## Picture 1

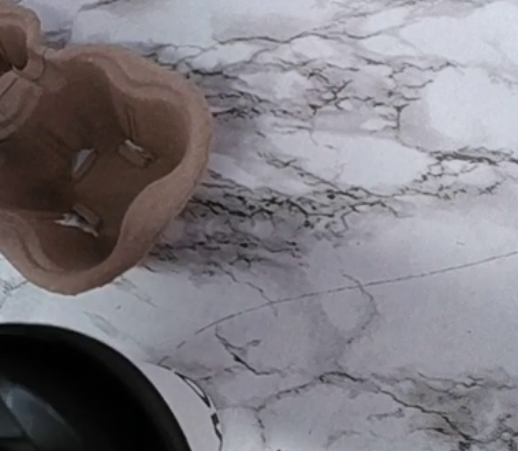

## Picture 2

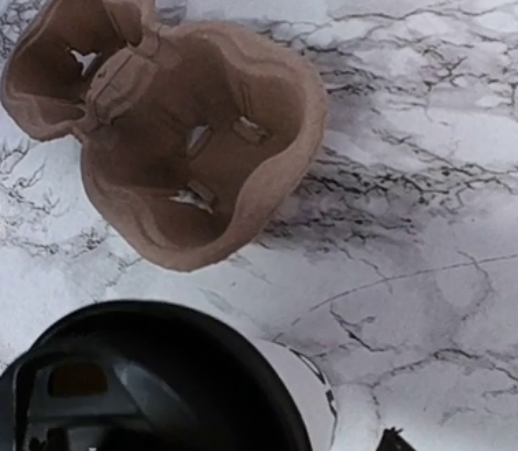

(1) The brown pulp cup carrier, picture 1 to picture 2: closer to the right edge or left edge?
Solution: right edge
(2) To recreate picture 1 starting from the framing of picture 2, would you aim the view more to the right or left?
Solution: right
